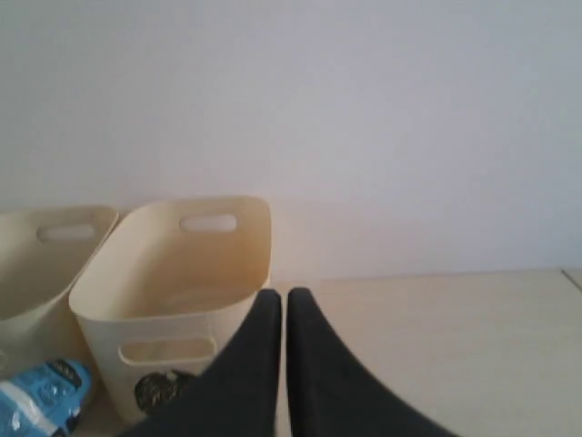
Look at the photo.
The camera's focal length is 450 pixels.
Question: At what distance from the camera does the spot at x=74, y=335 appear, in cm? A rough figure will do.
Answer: 41 cm

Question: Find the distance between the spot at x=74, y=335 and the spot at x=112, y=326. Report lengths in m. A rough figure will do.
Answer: 0.07 m

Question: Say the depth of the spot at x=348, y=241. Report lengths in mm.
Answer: 604 mm

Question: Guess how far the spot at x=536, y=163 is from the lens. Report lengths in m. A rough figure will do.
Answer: 0.55 m

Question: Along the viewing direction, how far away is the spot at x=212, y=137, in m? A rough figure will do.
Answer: 0.54 m

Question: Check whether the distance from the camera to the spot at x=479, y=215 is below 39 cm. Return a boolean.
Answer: false

